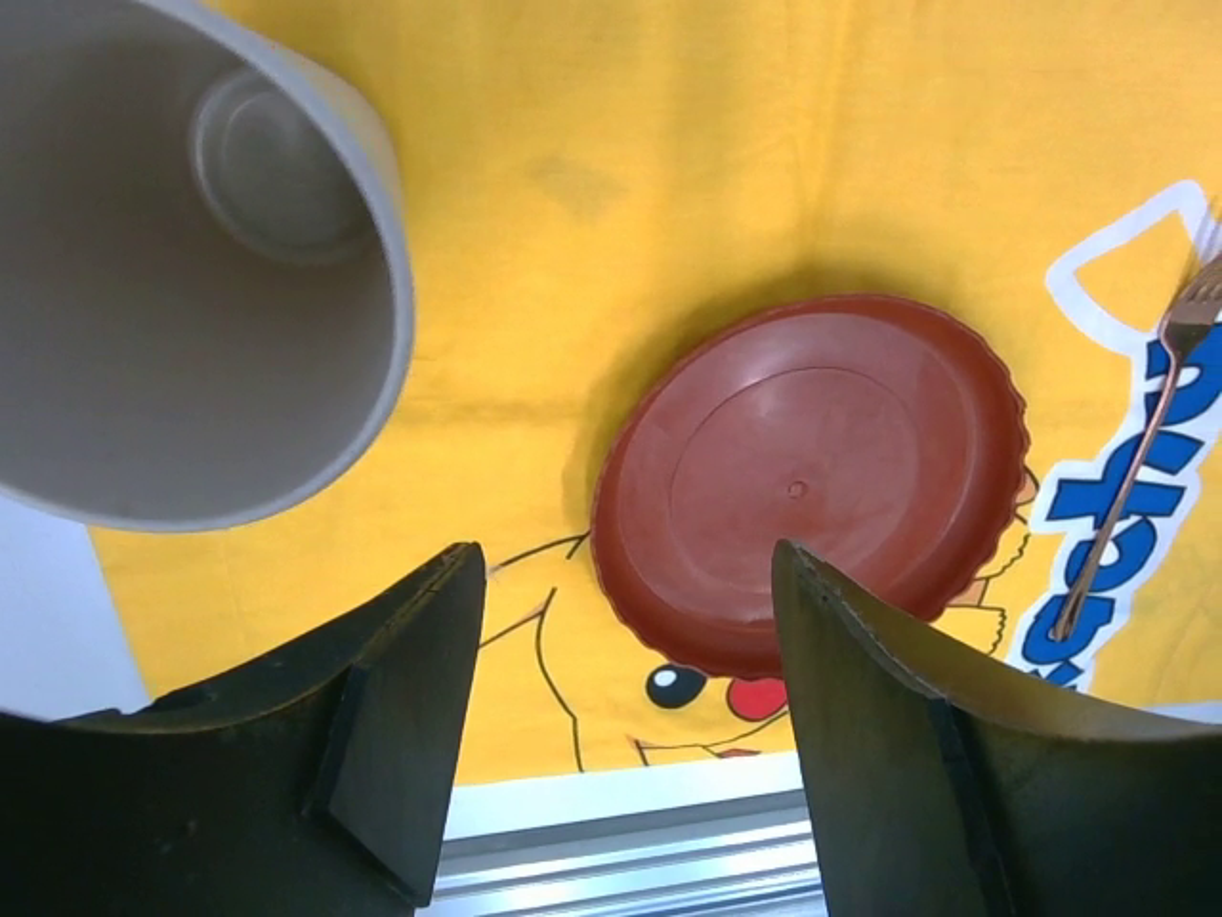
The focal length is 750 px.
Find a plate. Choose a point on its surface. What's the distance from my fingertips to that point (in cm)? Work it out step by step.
Where the fingertips would meet: at (625, 556), depth ≈ 14.9 cm
Plate: at (846, 428), depth ≈ 29.3 cm
Ahead = object depth - fingertip depth = 29.3 - 14.9 = 14.4 cm
Right of the fingertips ≈ 8.8 cm
Down from the fingertips ≈ -3.1 cm
Total distance = sqrt(ahead^2 + right^2 + down^2) = sqrt(14.4^2 + 8.8^2 + (-3.1)^2) = 17.2 cm
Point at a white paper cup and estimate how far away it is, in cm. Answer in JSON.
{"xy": [205, 277], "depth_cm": 20.3}
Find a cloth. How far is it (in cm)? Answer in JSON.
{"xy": [634, 176], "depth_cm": 23.5}
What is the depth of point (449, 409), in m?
0.26
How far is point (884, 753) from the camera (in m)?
0.08
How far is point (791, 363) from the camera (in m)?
0.28
